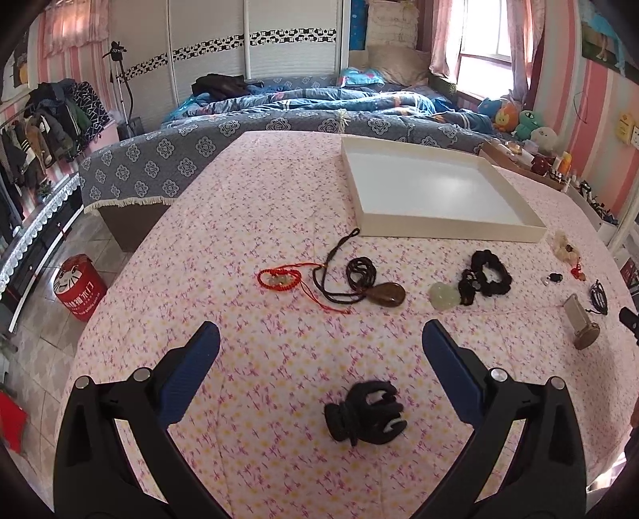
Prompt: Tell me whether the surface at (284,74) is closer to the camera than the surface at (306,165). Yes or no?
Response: No.

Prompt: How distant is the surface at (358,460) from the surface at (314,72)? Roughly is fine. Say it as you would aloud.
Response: Two hundred eighty-eight centimetres.

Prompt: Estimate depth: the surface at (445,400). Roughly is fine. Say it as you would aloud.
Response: Sixteen centimetres.

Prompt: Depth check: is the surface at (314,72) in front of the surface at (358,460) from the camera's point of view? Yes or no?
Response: No.

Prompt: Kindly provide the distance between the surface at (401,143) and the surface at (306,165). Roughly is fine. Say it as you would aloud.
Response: Twenty centimetres.

